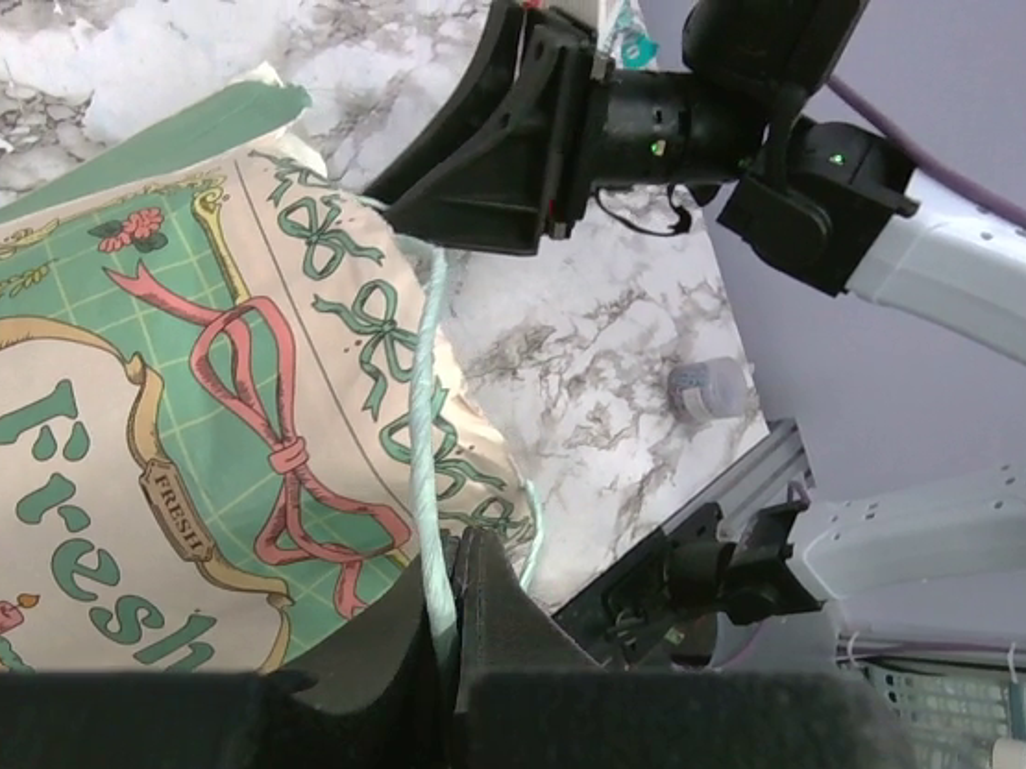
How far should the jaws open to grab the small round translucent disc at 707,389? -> 7.9 cm
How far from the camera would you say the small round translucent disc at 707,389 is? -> 68.3 cm
